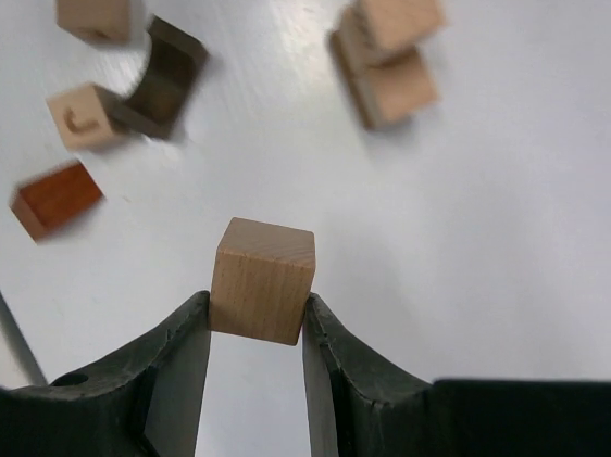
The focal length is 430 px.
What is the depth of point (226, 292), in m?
0.134
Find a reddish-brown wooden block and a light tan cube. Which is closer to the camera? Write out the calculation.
Reddish-brown wooden block: at (47, 202), depth ≈ 25.7 cm
Light tan cube: at (92, 14), depth ≈ 23.0 cm
Compare the depths: 23.0 < 25.7
Closer: light tan cube
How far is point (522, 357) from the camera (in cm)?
29.1
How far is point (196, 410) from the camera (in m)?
0.118
